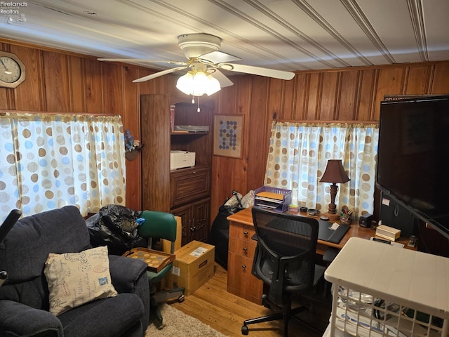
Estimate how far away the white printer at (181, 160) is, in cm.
339.6
